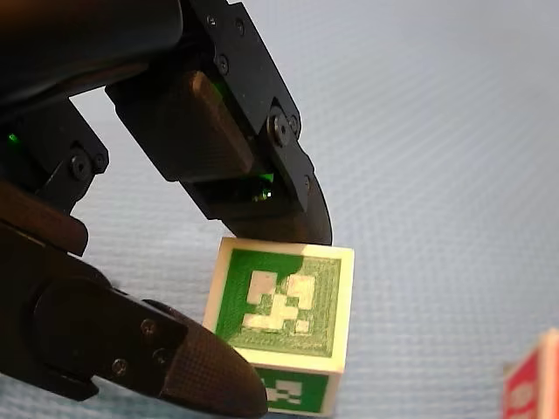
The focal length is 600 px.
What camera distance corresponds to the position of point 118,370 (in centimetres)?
9.4

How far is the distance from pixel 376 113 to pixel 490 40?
0.440 feet

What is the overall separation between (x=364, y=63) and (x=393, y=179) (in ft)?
0.264

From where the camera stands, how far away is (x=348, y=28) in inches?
11.66

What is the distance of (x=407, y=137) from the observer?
0.239 metres

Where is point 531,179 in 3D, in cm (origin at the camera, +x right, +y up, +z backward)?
(13.1, 2.7, -23.2)

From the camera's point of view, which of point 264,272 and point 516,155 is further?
point 516,155

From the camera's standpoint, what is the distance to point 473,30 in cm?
31.8

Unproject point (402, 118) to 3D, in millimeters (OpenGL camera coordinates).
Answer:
(72, 53, -247)

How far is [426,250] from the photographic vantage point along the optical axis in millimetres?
203

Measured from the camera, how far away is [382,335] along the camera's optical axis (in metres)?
0.180

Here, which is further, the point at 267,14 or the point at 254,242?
the point at 267,14

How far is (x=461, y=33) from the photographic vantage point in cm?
31.2

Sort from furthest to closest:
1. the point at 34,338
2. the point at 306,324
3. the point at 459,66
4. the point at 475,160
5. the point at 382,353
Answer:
the point at 459,66, the point at 475,160, the point at 382,353, the point at 306,324, the point at 34,338

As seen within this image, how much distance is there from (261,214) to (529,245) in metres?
0.131

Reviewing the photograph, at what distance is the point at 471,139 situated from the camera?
0.244 m

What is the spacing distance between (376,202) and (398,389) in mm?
75

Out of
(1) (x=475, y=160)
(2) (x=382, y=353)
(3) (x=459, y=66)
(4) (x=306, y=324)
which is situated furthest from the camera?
(3) (x=459, y=66)

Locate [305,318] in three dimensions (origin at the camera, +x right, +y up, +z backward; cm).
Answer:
(1.5, -1.7, -13.0)

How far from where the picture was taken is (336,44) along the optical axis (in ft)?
0.929

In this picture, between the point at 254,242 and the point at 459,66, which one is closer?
the point at 254,242

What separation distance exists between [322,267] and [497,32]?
0.906 ft

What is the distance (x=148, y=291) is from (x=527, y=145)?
18.9 centimetres
